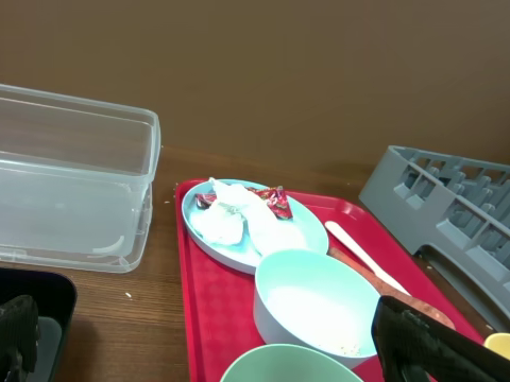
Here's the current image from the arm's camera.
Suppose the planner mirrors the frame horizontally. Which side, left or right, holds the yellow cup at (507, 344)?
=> left
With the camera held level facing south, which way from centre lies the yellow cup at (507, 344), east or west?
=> west
